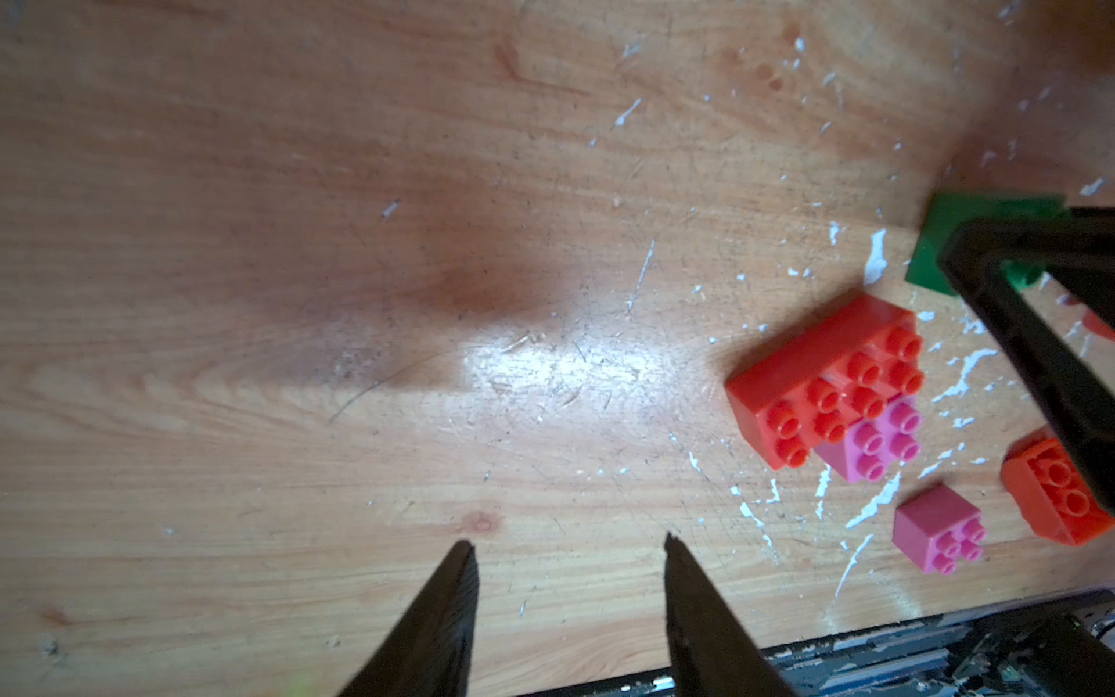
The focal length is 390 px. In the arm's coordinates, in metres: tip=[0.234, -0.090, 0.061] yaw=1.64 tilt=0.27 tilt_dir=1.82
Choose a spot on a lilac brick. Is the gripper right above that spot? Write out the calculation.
Lilac brick: at (880, 441)
Where the gripper would land: (528, 434)
Offset right in the picture ≈ 0.132 m
Offset up in the picture ≈ -0.010 m
Picture right, in the arm's axes = (cos(yaw), sin(yaw)) = (cos(1.64), sin(1.64)) = (-0.069, 0.998)
Picture up, in the arm's axes = (-sin(yaw), cos(yaw)) = (-0.998, -0.069)
Move = offset right * picture right + offset up * picture up = 0.132 * (-0.069, 0.998) + (-0.010) * (-0.998, -0.069) = (0.001, 0.132) m
Goal = tip + move = (0.234, -0.090) + (0.001, 0.132) = (0.235, 0.042) m
Distance to move = sqrt(0.001^2 + 0.132^2) = 0.132 m
Lined up (within 0.02 m)? 0.132 >= 0.02, so no
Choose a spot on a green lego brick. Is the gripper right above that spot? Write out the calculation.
Green lego brick: at (958, 207)
Where the gripper would land: (528, 434)
Offset right in the picture ≈ 0.150 m
Offset up in the picture ≈ 0.069 m
Picture right, in the arm's axes = (cos(yaw), sin(yaw)) = (cos(1.64), sin(1.64)) = (-0.069, 0.998)
Picture up, in the arm's axes = (-sin(yaw), cos(yaw)) = (-0.998, -0.069)
Move = offset right * picture right + offset up * picture up = 0.150 * (-0.069, 0.998) + 0.069 * (-0.998, -0.069) = (-0.079, 0.145) m
Goal = tip + move = (0.234, -0.090) + (-0.079, 0.145) = (0.155, 0.055) m
Distance to move = sqrt((-0.079)^2 + 0.145^2) = 0.165 m
Lined up (within 0.02 m)? 0.165 >= 0.02, so no
